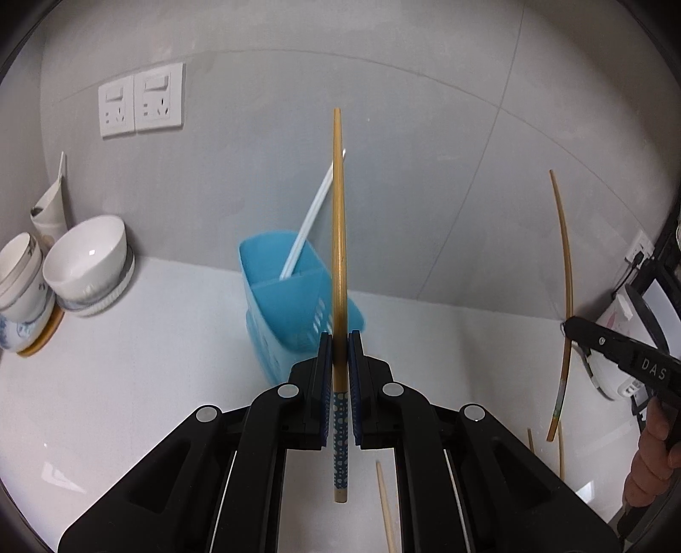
Operator: Is pixel (419, 209) located more distant from the camera compared to the blue utensil holder near (283, 311)?
Robot: Yes
Operator: What is the depth value of the white chopstick near (309, 226)? Answer in m.
Robot: 0.289 m
Operator: At what distance from the camera does pixel (198, 317) appear? Answer in m.
Robot: 0.340 m
Operator: Going by depth from the camera, is pixel (364, 78) the nearer one relative to pixel (277, 152)?
Robot: Yes
Operator: How far is the white chopstick near (309, 226) away from the blue utensil holder near (283, 311)? Answer in m.
Robot: 0.098 m
Operator: So how far away from us is pixel (212, 415) in this picture? Answer in m.
Robot: 0.066 m
Operator: Depth ordering question: pixel (171, 248) in front of pixel (162, 411) relative to the camera?
Robot: No
